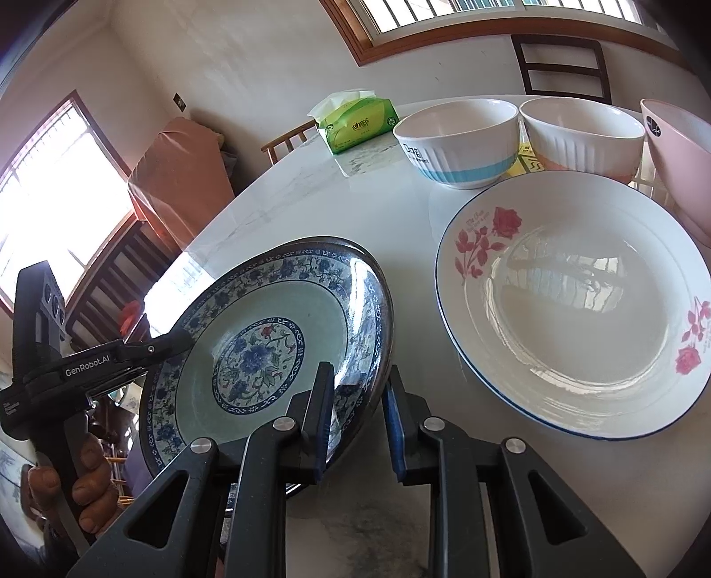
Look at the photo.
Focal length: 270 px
From the camera, how far is the point at <184, 186>? A rough figure will do.
About 1661 millimeters.
Report the depth value at the point at <401, 206>. A rough figure will do.
About 234 millimeters.
For this image, determine the depth of the point at <221, 138>. A rough figure will do.
About 1750 millimeters.
Depth to the point at <361, 228>, please. A rough figure will do.
About 238 millimeters.
How much extra depth does the point at <257, 218> have over the point at <427, 226>? A rough figure will do.
About 187 millimeters.
